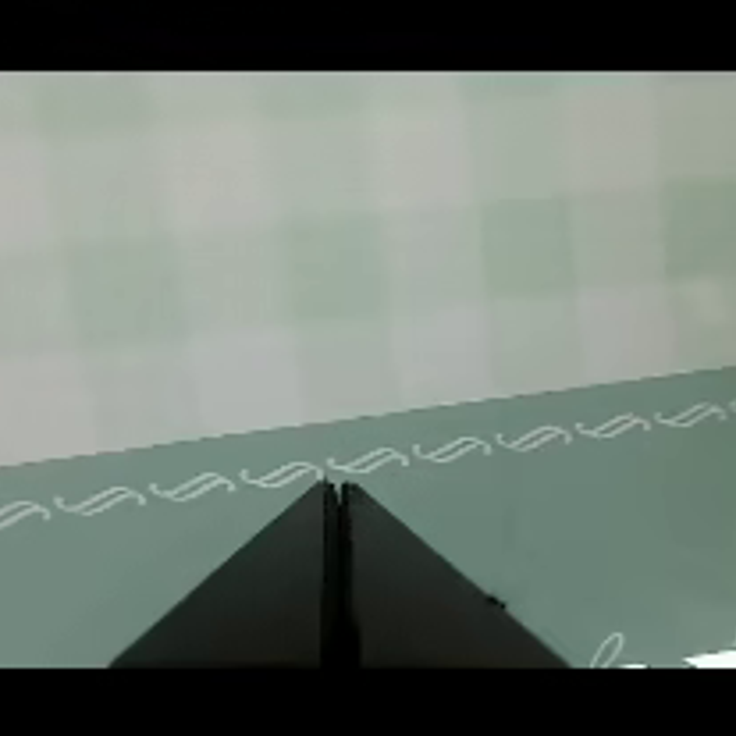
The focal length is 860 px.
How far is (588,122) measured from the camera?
13.27 inches

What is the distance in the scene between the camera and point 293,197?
0.318m

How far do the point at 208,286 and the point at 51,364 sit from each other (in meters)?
0.063

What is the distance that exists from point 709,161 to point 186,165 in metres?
0.207

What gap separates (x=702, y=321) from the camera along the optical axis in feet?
1.166

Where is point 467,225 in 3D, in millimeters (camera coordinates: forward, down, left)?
(333, -55, -39)

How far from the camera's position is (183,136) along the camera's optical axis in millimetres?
307

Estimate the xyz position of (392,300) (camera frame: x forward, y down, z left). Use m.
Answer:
(0.331, -0.026, -0.010)

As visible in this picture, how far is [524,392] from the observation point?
0.345 m

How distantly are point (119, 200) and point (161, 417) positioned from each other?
81 millimetres

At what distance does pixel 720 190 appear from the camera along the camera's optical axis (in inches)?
13.79

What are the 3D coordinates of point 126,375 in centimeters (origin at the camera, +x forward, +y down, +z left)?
(31.5, 0.3, 8.9)

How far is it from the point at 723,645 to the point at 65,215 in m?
0.323

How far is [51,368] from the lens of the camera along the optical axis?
30.9 cm

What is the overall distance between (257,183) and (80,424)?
11.1 centimetres

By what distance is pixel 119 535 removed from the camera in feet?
1.060

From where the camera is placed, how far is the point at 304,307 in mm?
324

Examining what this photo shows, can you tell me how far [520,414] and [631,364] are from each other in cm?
5.1
